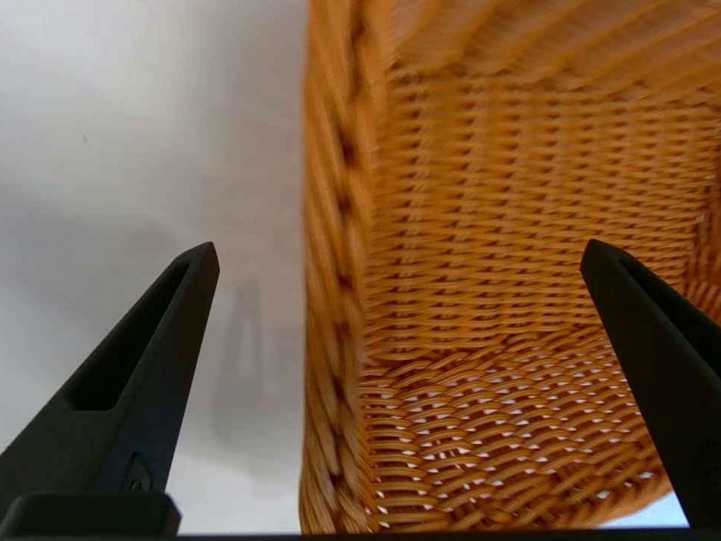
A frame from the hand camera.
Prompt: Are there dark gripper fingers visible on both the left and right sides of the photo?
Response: Yes, a dark finger is visible on each side.

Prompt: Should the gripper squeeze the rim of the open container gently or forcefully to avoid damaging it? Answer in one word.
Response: Gently

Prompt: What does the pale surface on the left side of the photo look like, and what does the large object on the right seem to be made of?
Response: The surface is plain and whitish, and the object seems to be made of woven wicker or a similar material.

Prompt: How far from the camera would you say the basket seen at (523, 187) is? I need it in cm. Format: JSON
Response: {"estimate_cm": 21.0}

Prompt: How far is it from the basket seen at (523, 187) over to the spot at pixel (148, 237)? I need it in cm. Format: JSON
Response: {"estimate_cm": 15.2}

